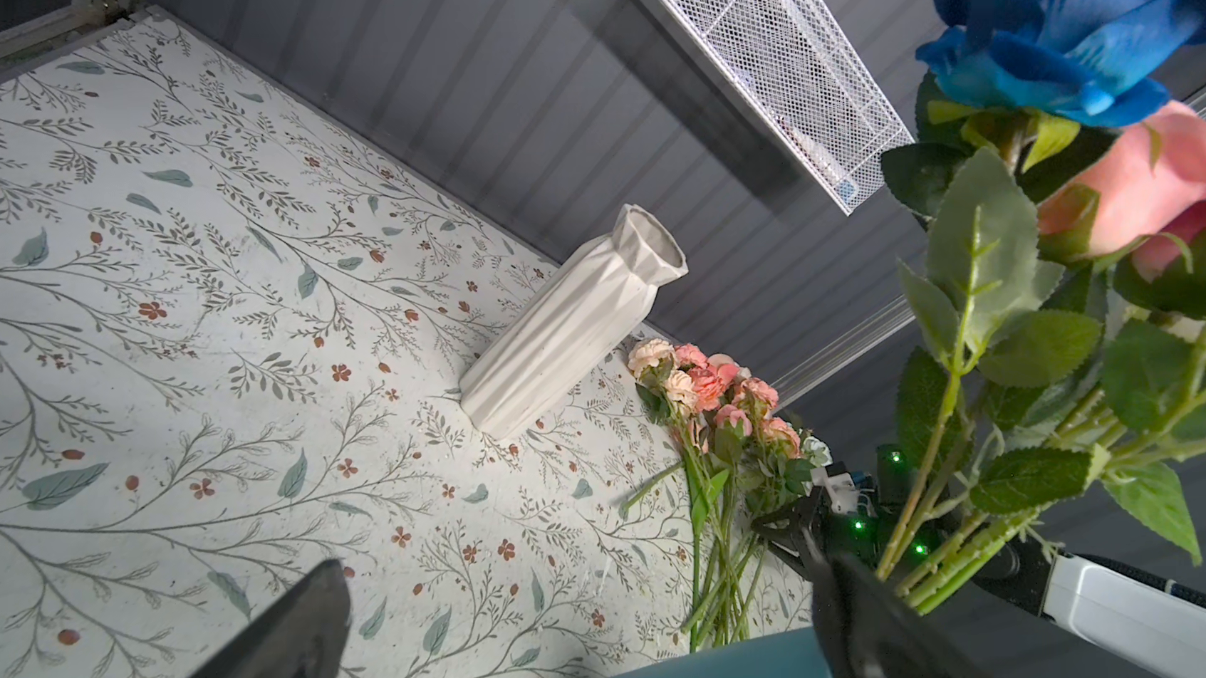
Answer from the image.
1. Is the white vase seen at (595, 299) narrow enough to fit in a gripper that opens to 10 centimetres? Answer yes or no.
Yes.
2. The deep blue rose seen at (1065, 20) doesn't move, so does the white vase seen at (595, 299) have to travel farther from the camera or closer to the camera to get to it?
Closer.
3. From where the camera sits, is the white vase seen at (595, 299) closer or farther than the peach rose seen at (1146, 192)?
Farther.
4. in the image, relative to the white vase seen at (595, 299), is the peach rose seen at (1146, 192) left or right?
Right.
